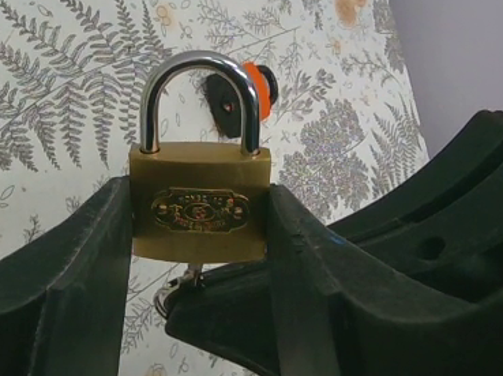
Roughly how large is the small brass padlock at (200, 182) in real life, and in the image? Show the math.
Real span ≈ 5.4 cm
Opposite edges: (200, 52), (200, 263)
Span in the image = 263 - 52 = 211 px
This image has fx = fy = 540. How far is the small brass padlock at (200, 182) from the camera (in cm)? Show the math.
Depth = focal length * real span / span in the image = 540 * 5.4 / 211 = 13.8 cm
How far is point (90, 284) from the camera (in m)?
0.081
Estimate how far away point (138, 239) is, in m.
0.102
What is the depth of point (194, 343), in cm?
16.5
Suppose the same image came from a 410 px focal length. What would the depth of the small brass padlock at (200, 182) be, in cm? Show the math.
Depth = focal length * real span / span in the image = 410 * 5.4 / 211 = 10.5 cm
